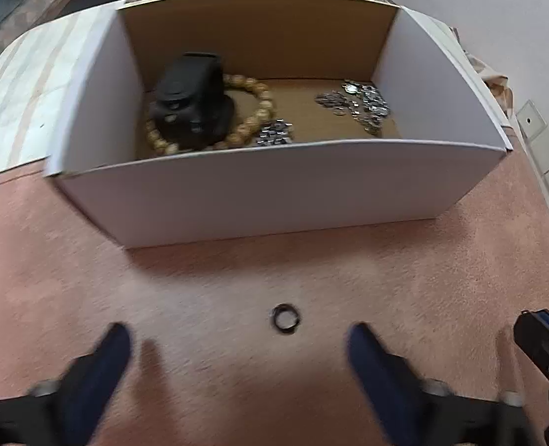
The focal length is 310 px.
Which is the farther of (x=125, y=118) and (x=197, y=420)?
(x=125, y=118)

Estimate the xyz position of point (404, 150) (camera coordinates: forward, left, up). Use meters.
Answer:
(0.095, -0.044, 0.025)

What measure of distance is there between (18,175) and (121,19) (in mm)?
123

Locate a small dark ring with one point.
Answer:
(285, 318)

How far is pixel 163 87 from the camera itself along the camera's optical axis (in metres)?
0.113

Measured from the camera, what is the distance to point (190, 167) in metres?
0.085

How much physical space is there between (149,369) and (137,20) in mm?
184

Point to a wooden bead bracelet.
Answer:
(256,113)

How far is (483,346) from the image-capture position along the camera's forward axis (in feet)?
0.443

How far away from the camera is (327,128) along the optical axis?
18.2 cm

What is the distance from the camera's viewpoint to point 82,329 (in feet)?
0.390

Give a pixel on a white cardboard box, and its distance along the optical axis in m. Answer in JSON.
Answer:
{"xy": [276, 192], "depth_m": 0.109}

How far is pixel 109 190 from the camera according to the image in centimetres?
8.8

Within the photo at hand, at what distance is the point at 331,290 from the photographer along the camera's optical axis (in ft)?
0.462

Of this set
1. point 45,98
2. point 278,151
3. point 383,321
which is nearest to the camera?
point 278,151

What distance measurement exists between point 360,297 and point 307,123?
0.352 feet

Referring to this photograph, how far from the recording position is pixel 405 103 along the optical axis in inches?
6.84

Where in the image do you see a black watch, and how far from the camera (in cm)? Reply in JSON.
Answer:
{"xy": [190, 100], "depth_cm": 11.3}

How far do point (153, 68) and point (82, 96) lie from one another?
0.090m

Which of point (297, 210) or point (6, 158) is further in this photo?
point (6, 158)

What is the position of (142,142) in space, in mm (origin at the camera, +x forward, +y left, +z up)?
(164, 77, 49)
